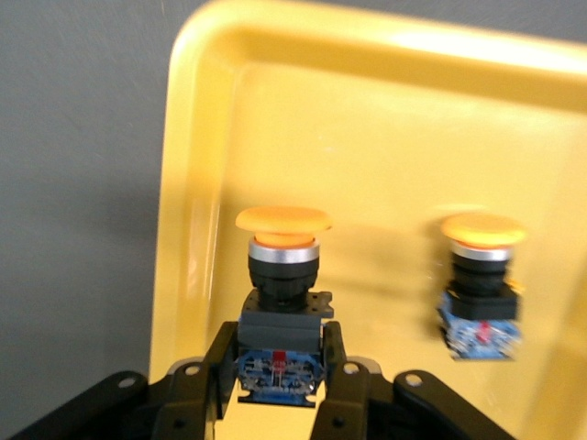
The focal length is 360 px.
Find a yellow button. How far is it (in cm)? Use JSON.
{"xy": [475, 229], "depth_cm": 18.2}
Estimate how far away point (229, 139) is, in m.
0.207
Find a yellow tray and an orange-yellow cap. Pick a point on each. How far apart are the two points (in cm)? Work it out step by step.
Yellow tray: pixel (390, 123), depth: about 19.6 cm
Orange-yellow cap: pixel (280, 226), depth: about 13.9 cm
Gap in the image plane: about 8.1 cm
Depth gap = 19.6 - 13.9 = 5.7 cm
Straight-line distance = sqrt(gap in the image plane^2 + depth gap^2) = sqrt(8.1^2 + 5.7^2) = 9.9 cm
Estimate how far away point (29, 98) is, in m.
0.219
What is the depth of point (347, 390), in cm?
10.6
